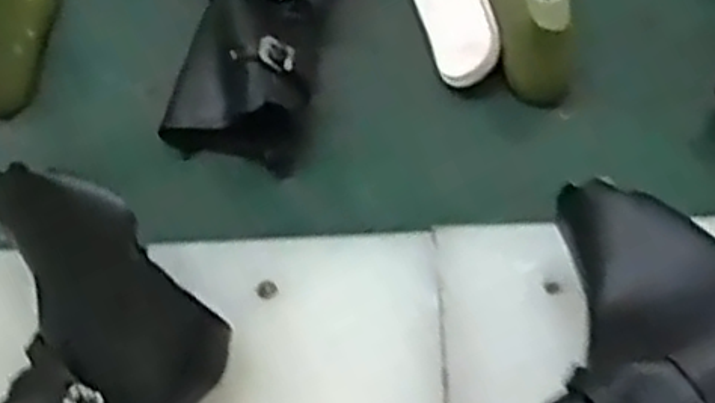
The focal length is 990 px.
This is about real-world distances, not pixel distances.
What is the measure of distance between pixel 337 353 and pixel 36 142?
0.877 feet

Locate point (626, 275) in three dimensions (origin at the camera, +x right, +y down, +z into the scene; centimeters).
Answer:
(12.4, 3.4, 47.3)

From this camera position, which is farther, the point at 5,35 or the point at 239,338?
the point at 5,35

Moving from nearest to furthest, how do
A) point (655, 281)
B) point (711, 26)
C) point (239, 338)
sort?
point (655, 281), point (239, 338), point (711, 26)

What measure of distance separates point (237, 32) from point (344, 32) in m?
0.083

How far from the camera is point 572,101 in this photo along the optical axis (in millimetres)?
635

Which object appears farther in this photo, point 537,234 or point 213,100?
point 213,100

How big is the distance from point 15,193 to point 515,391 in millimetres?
273

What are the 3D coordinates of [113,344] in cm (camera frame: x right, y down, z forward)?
(-11.7, 6.9, 47.1)

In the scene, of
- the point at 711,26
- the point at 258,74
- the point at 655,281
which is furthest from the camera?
the point at 711,26

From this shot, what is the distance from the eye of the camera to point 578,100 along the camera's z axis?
63.6cm

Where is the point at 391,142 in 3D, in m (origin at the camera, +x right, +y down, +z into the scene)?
(0.021, -0.038, 0.634)

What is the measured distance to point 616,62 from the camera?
649 millimetres

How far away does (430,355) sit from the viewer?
0.511 m

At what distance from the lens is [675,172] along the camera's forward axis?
0.617 meters

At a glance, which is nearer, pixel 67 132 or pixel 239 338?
pixel 239 338

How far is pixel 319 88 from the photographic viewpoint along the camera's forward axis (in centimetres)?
64.7

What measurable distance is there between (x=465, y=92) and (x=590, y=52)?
84 millimetres

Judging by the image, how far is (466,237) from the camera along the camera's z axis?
1.782 feet

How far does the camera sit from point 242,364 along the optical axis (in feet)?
1.664

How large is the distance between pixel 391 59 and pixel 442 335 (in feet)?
0.714

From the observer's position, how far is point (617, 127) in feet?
2.063

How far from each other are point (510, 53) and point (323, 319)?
222 millimetres
